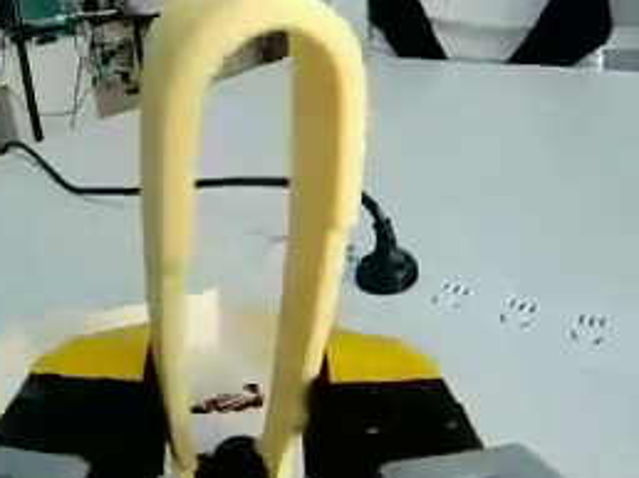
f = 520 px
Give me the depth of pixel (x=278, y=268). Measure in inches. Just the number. 13.4
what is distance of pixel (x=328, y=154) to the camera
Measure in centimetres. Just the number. 6.5
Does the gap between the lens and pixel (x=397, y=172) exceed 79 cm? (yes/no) No.
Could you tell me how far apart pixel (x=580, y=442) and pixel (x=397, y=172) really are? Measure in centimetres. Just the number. 30.9
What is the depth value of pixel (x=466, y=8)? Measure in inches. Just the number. 33.5
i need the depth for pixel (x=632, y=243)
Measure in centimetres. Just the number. 30.9
